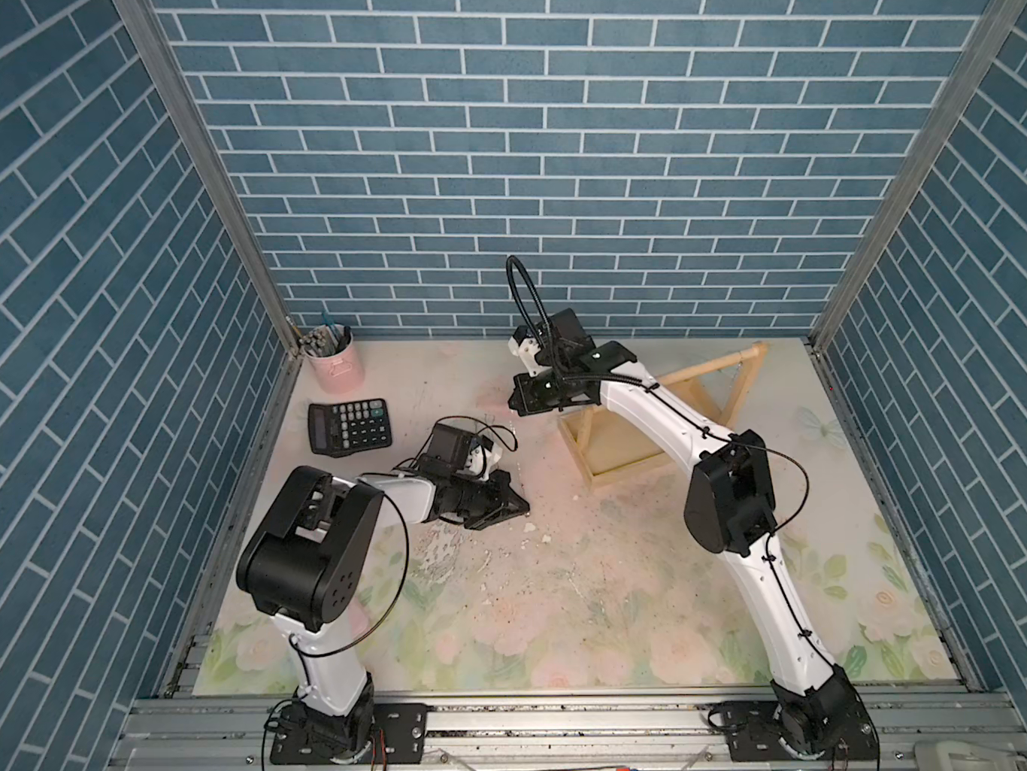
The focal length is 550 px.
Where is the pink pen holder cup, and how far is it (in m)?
(341, 372), 1.071 m
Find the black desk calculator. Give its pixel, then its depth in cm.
(337, 428), 105.1 cm
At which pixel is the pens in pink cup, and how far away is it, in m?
(331, 338), 1.088 m
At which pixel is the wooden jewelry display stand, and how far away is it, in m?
(609, 449), 1.026 m
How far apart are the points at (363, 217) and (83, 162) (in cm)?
42.1
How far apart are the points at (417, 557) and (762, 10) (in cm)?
97.2
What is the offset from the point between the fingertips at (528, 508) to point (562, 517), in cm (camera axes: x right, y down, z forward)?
5.9, 2.0, 2.1
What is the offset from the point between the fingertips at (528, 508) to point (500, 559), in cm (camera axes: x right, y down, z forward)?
-4.7, 7.9, -2.6
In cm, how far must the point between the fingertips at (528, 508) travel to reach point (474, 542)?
10.8
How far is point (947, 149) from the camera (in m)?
0.900
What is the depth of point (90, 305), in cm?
69.7
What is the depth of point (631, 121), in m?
0.894
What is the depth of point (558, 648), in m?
0.831
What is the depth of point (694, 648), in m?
0.831
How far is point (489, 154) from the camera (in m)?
0.943
